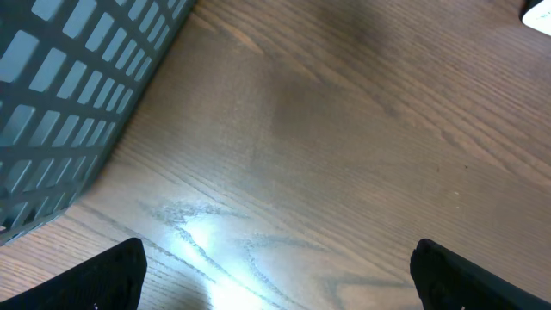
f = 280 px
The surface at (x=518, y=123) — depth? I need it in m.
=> 0.357 m
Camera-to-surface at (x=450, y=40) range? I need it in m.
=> 0.352 m
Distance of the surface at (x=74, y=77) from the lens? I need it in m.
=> 0.183 m
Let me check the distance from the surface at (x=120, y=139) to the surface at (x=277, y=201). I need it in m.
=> 0.198 m
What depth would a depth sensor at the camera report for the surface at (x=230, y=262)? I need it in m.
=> 0.333 m
